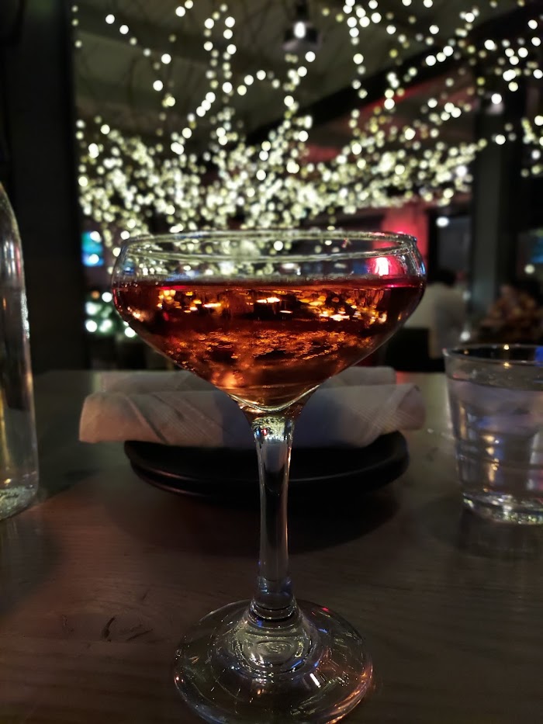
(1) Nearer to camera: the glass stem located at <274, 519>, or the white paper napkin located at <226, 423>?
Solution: the glass stem
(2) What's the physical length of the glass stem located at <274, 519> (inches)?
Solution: 2.9 in
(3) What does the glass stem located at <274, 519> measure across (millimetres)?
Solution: 9 mm
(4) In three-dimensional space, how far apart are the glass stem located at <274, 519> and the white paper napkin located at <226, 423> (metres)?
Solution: 0.099 m
